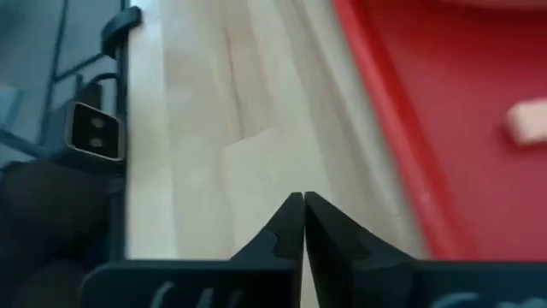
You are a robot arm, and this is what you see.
Between the spot at pixel (396, 162) and the spot at pixel (136, 194), the greater distance from the camera belongs to the spot at pixel (136, 194).
The camera is separated from the spot at pixel (344, 202) by 16 cm.
Between the spot at pixel (234, 201) and the spot at pixel (96, 154), the more distant from the lens is the spot at pixel (96, 154).
The camera is separated from the spot at pixel (169, 224) by 21 cm.
